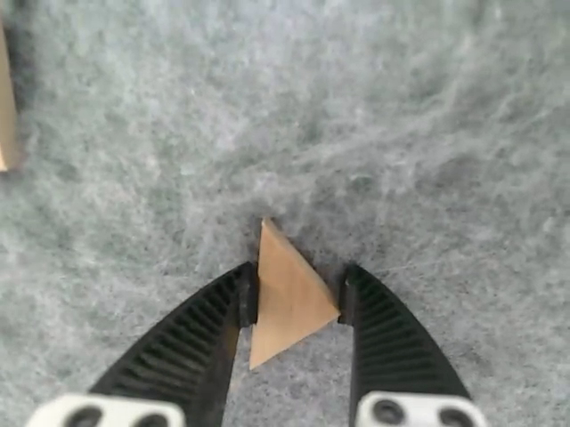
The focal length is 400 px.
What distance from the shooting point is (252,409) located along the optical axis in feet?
0.457

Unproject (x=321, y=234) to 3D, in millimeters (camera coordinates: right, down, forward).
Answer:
(11, 7, 114)

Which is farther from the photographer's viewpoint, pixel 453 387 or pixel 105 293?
pixel 105 293

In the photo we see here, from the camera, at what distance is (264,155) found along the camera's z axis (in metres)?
0.106

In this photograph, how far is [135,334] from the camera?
0.127 m

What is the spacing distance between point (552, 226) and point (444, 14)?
66mm

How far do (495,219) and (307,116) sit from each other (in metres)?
0.060

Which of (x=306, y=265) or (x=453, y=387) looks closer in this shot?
(x=453, y=387)

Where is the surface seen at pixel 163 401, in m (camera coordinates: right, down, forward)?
(-0.022, 0.036, 0.077)

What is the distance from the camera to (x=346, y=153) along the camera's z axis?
106mm

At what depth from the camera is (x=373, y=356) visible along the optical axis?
9.0 cm

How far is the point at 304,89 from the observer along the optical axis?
100 millimetres

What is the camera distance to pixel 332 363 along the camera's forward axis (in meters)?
0.132

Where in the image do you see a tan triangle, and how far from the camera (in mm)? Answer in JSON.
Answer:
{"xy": [285, 307], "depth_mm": 115}

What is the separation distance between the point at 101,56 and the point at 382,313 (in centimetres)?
9.3

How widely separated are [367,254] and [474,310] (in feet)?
0.128

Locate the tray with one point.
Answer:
(4, 107)

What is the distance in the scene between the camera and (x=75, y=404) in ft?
0.237
